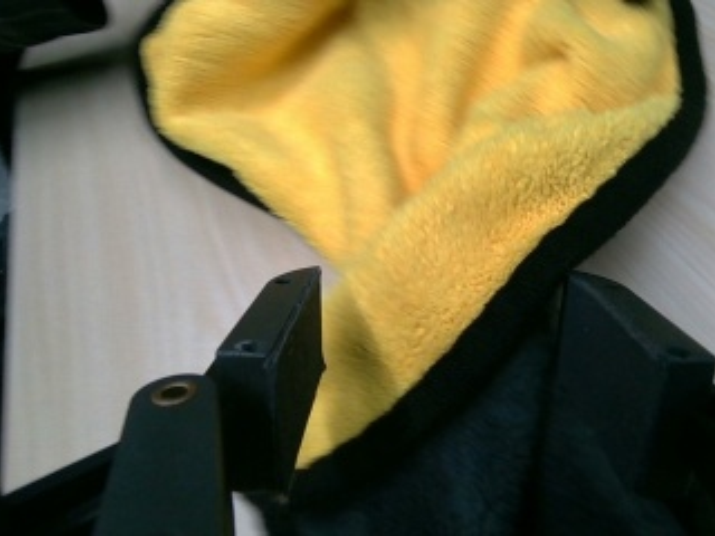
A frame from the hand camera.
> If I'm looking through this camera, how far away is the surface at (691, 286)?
13.0cm
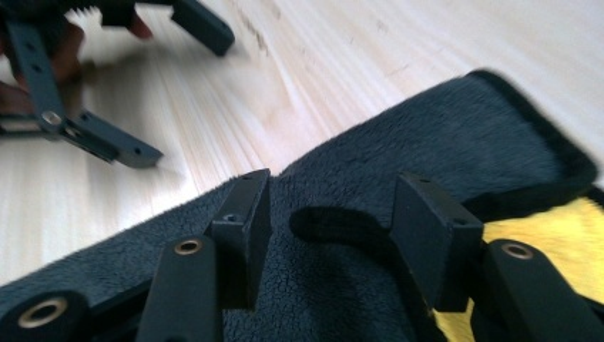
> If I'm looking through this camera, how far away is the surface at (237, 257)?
7.1cm
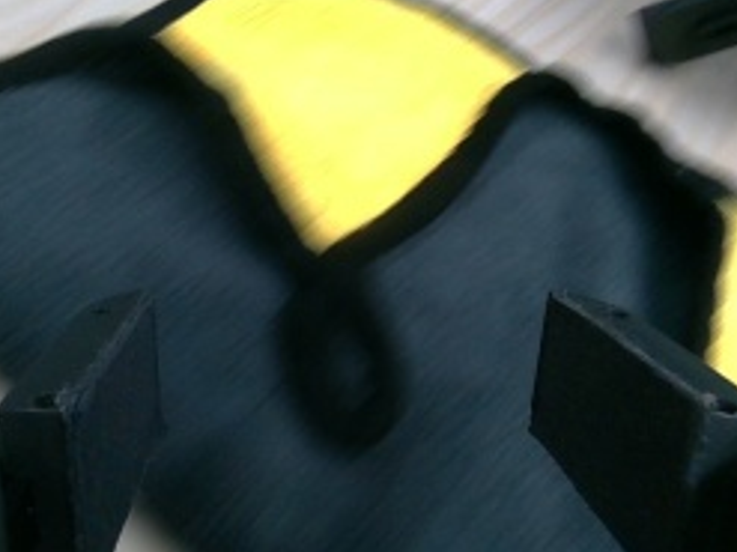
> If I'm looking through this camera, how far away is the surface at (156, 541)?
11.9cm
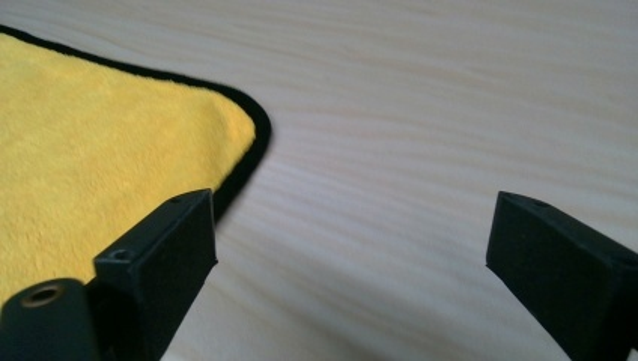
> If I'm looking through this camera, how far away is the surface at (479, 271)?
13.3cm
